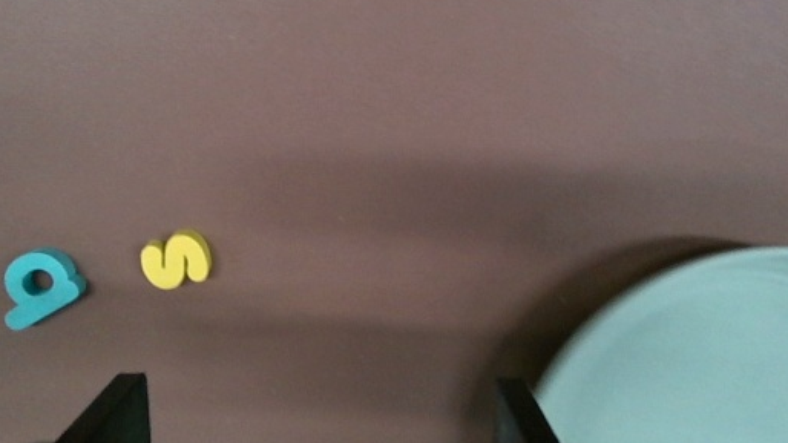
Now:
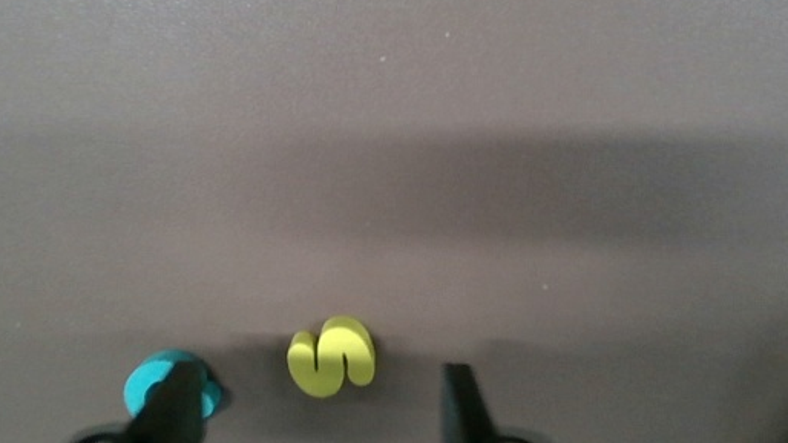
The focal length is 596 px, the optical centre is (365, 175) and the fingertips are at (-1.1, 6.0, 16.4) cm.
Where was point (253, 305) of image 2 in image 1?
[118, 215]
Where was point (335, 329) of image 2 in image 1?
[180, 237]
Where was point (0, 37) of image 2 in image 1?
out of view
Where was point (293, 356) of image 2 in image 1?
[145, 255]
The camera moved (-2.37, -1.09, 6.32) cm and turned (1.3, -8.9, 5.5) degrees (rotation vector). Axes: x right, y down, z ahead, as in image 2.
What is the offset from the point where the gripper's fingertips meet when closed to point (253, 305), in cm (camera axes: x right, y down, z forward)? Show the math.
Match in image 1: (118, 215)
Lens distortion: small
Without the rotation = (118, 215) rotated by (-1.3, 8.9, -5.5) degrees = (225, 244)
Disparity in y = 244 − 305 = -61 px
Pixels from centre = 244 − 175 = 69 px
Depth = (focal length × move down − pixels from centre × move ahead) ÷ disparity = (596 × (-1.09) − 69 × 6.32) ÷ (-61) = (-649.64 − 436.08) ÷ (-61) = -1085.72 ÷ (-61) = 17.8 cm
Right of the camera = (x − centre x) × depth ÷ focal length = (253 − 365) × 17.8 ÷ 596 = -3.3 cm
Down from the camera = (y − centre y) × depth ÷ focal length = (305 − 175) × 17.8 ÷ 596 = 3.9 cm
Offset = (right, down, depth) − fingertips = (-3.3, 3.9, 17.8) − (-1.1, 6.0, 16.4) = (-2.2, -2.1, 1.4) cm
Between the fingers? no
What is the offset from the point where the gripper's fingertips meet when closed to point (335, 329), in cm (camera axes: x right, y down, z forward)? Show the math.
Match in image 1: (180, 237)
Lens distortion: small
Without the rotation = (180, 237) rotated by (-1.3, 8.9, -5.5) degrees = (284, 261)
Disparity in y = 261 − 329 = -68 px
Pixels from centre = 261 − 175 = 86 px
Depth = (focal length × move down − pixels from centre × move ahead) ÷ disparity = (596 × (-1.09) − 86 × 6.32) ÷ (-68) = (-649.64 − 543.52) ÷ (-68) = -1193.16 ÷ (-68) = 17.5 cm
Right of the camera = (x − centre x) × depth ÷ focal length = (335 − 365) × 17.5 ÷ 596 = -0.9 cm
Down from the camera = (y − centre y) × depth ÷ focal length = (329 − 175) × 17.5 ÷ 596 = 4.5 cm
Offset = (right, down, depth) − fingertips = (-0.9, 4.5, 17.5) − (-1.1, 6.0, 16.4) = (0.2, -1.5, 1.1) cm
Between the fingers? maybe
